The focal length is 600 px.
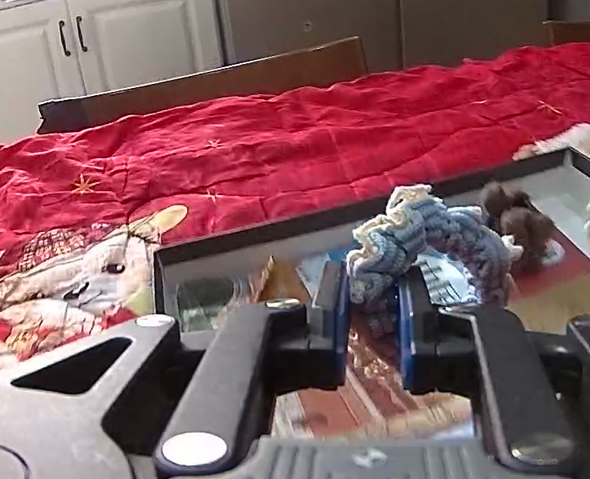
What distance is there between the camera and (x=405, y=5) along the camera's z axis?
144.5 cm

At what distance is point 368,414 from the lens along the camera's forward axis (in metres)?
0.30

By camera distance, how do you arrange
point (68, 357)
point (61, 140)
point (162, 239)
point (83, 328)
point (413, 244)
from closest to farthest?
point (68, 357) < point (413, 244) < point (83, 328) < point (162, 239) < point (61, 140)

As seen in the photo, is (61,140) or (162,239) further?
(61,140)

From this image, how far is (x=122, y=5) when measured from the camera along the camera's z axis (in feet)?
5.43

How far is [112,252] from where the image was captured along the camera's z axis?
0.45 m

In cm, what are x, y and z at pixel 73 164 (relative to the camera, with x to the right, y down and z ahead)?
(-22.3, -6.8, 56.5)

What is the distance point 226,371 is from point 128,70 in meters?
1.83

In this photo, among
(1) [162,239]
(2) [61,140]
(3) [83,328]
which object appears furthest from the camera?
(2) [61,140]

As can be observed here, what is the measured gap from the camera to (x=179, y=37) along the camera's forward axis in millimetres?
1735

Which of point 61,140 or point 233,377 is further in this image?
point 61,140

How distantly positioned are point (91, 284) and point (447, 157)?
12.44 inches

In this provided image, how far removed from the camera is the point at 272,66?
2.539 feet

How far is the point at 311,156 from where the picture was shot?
0.54 meters

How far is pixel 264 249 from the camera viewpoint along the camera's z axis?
398 mm

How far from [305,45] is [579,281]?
48.90 inches

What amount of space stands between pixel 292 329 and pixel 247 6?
1.41 metres

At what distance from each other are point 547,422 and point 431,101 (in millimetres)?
589

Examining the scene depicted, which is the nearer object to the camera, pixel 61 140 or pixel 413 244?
pixel 413 244

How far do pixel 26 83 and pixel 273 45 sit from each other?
2.783 feet

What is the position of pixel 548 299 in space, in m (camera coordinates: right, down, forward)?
(0.153, 0.041, 0.342)

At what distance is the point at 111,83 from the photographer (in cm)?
177.0

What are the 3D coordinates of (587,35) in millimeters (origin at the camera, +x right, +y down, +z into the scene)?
(456, -309, 809)
